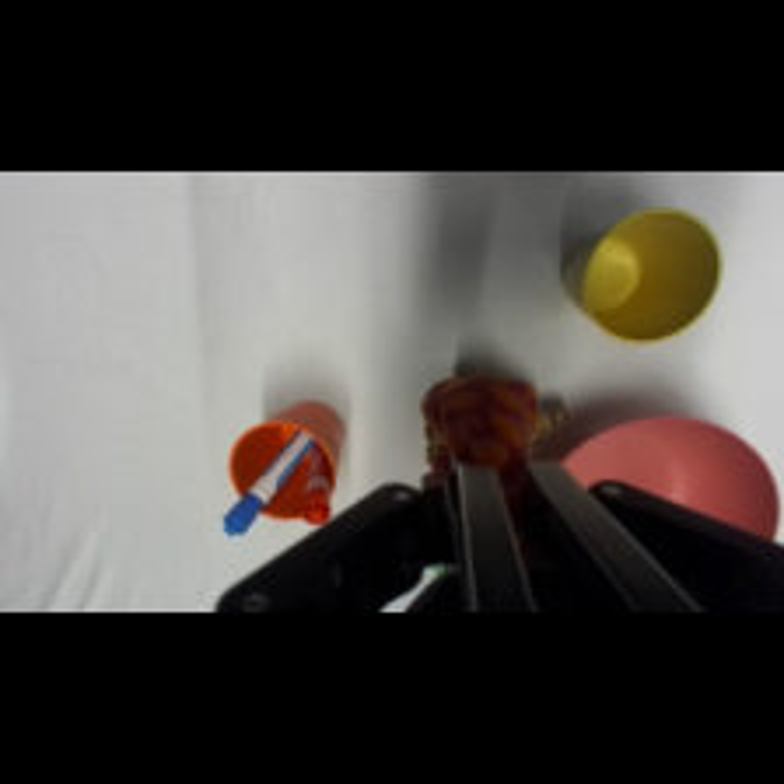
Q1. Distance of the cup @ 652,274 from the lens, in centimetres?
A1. Approximately 30.6cm

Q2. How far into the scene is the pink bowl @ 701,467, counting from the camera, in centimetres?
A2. Approximately 34.2cm

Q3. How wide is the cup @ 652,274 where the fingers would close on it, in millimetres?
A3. Approximately 97mm

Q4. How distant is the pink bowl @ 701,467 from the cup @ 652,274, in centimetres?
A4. Approximately 16.2cm

